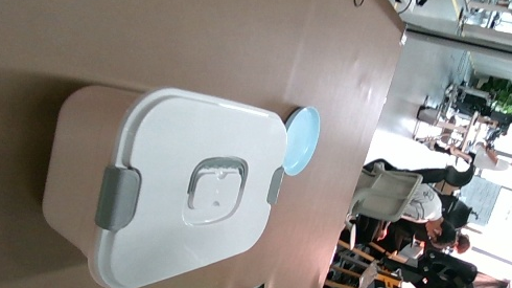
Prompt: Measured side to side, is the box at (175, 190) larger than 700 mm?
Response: No.

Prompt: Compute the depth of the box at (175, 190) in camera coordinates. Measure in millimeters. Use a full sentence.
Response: The box at (175, 190) sits 474 mm from the camera.

